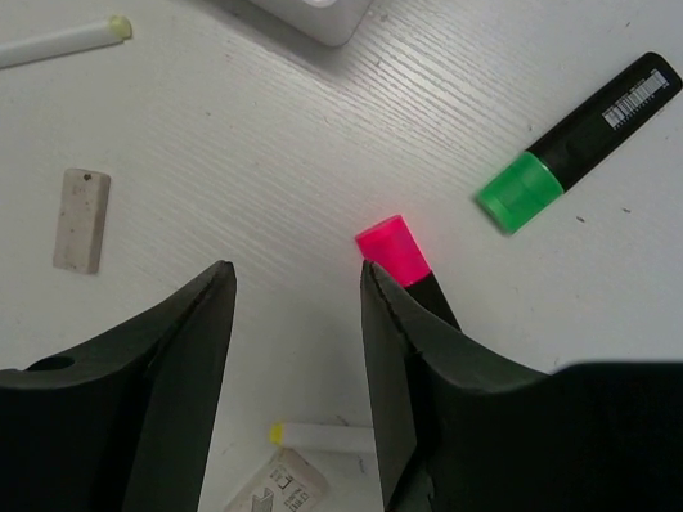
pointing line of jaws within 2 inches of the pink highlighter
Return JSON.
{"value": false}
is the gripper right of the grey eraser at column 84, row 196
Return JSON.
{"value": true}
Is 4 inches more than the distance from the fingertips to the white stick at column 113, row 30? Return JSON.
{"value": false}
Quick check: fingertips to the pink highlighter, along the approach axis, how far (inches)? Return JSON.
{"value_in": 2.5}
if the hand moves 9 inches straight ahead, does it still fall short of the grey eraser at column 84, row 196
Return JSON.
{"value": false}
